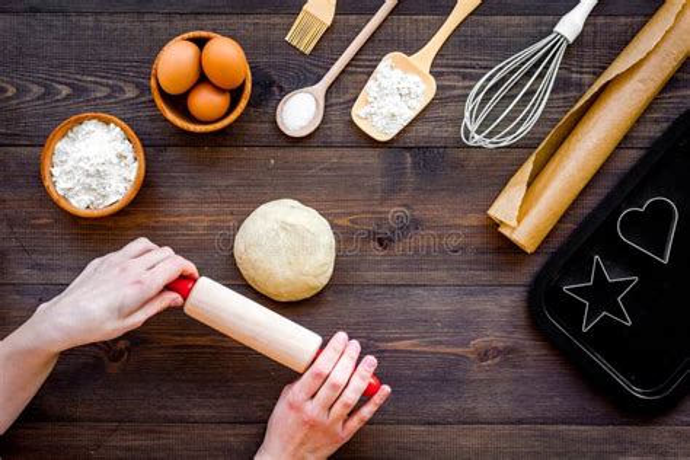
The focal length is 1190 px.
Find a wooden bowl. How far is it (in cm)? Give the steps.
Pixel: (48, 166)
Endpoints: (41, 157), (143, 175)
Size in the image = √((143 − 41)² + (175 − 157)²) = 104 px
True size ≈ 10.9 cm
Depth = focal length × true size / size in the image = 1190 × 10.9 / 104 = 124.7 cm
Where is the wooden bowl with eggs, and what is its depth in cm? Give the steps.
Pixel: (198, 88)
Endpoints: (159, 53), (233, 121)
Size in the image = √((233 − 159)² + (121 − 53)²) = 100 px
True size ≈ 10.6 cm
Depth = focal length × true size / size in the image = 1190 × 10.6 / 100 = 126.1 cm
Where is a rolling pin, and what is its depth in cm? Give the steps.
Pixel: (252, 325)
Endpoints: (171, 283), (377, 389)
Size in the image = √((377 − 171)² + (389 − 283)²) = 232 px
True size ≈ 23.3 cm
Depth = focal length × true size / size in the image = 1190 × 23.3 / 232 = 119.5 cm
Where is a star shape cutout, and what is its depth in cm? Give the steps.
Pixel: (601, 296)
Endpoints: (594, 256), (619, 322)
Size in the image = √((619 − 594)² + (322 − 256)²) = 71 px
True size ≈ 7.6 cm
Depth = focal length × true size / size in the image = 1190 × 7.6 / 71 = 127.4 cm
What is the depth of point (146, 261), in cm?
119.7
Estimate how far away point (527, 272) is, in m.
1.30
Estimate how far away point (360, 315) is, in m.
1.30
